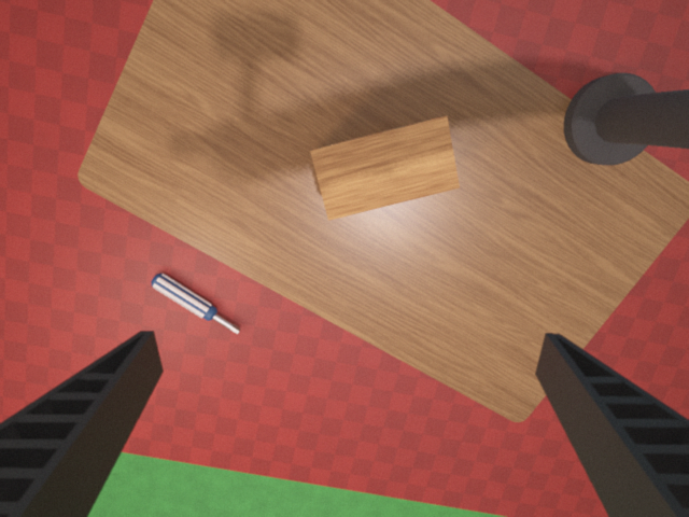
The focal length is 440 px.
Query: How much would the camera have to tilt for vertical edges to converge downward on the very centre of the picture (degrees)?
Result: 15
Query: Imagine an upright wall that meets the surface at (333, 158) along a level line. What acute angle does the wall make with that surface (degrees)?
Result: 90
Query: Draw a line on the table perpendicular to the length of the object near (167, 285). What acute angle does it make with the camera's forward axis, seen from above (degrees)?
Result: 36
